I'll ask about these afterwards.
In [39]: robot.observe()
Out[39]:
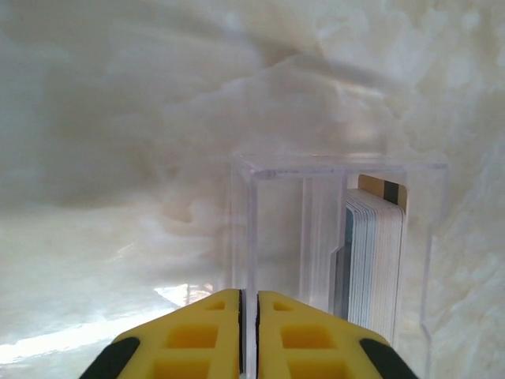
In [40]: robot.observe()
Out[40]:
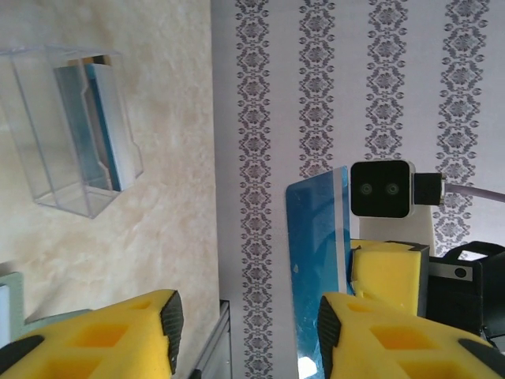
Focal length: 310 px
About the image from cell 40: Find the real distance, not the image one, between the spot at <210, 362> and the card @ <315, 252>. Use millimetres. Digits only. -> 584
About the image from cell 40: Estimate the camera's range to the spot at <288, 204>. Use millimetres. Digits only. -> 126
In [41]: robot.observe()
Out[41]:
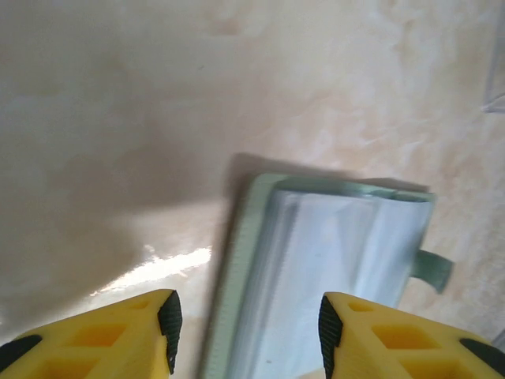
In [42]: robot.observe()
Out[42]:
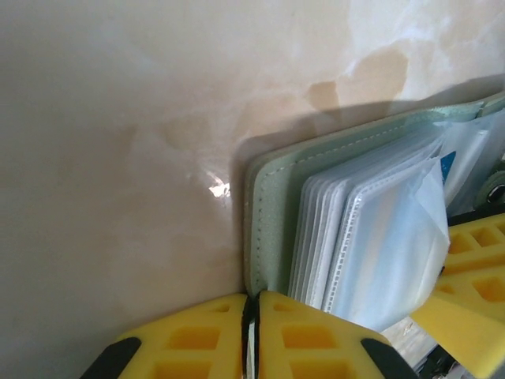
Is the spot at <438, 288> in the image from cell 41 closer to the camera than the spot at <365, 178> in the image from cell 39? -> nope
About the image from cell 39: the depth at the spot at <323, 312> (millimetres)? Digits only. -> 75
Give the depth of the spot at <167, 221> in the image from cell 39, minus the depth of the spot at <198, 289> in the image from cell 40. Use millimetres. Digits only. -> -427
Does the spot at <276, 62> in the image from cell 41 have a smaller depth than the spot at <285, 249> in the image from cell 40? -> yep
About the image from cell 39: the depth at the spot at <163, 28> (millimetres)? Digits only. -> 112
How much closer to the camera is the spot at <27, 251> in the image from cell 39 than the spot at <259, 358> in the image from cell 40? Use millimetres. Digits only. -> 647
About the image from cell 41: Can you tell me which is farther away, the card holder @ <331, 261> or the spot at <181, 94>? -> card holder @ <331, 261>
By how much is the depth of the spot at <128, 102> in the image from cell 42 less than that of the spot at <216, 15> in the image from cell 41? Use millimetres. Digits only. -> 45
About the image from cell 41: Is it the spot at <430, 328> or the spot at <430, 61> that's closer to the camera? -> spot at <430, 328>
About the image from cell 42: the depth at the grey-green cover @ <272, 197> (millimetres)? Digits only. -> 75
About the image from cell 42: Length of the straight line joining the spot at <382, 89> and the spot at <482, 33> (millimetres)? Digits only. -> 54
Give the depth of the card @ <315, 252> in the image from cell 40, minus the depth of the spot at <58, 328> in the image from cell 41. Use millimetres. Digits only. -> 66
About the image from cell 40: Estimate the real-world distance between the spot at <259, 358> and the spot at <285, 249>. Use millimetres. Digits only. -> 286
